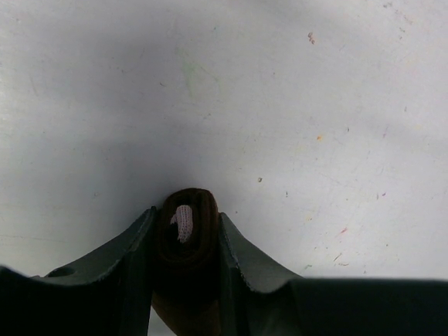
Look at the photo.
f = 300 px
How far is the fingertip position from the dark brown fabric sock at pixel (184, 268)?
The gap is 31 mm.
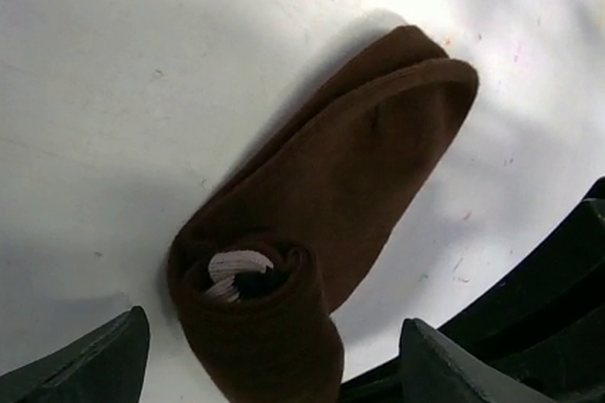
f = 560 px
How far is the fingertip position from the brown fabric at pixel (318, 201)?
The gap is 56 mm.
